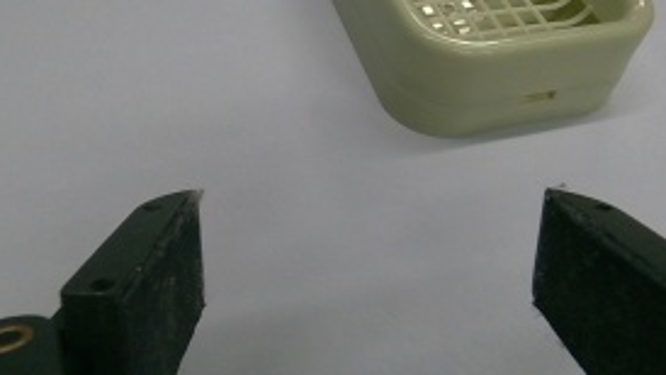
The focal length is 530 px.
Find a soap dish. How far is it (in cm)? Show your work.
Location: (497, 15)
Endpoints: (343, 19), (650, 19)
Span in the image = 650 - 343 = 307 px
True span: about 9.8 cm
Depth = focal length * true span / span in the image = 530 * 9.8 / 307 = 16.9 cm
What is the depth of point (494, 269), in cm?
14.4
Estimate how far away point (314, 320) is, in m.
0.132
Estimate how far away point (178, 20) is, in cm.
19.5
